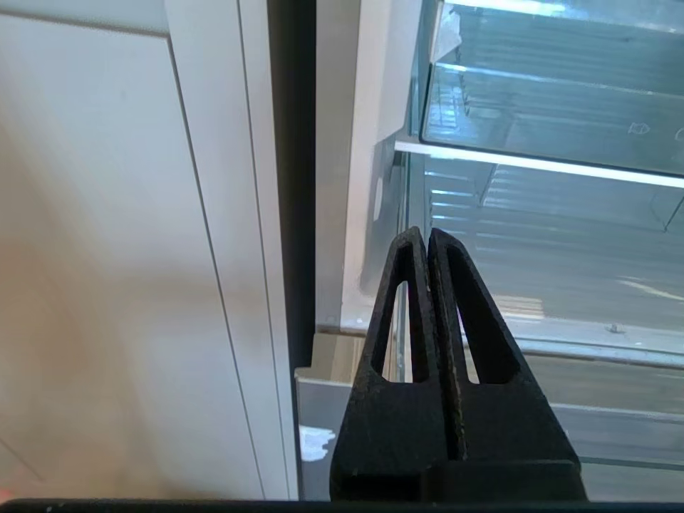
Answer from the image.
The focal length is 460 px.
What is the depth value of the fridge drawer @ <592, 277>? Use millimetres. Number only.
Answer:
491
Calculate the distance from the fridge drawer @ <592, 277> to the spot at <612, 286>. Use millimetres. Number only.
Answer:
25
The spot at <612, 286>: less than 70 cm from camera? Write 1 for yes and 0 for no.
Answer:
1
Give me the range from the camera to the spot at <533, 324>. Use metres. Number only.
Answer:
0.481
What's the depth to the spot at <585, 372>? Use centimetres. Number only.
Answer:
48.1
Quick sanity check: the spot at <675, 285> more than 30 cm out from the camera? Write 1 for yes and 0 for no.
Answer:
1
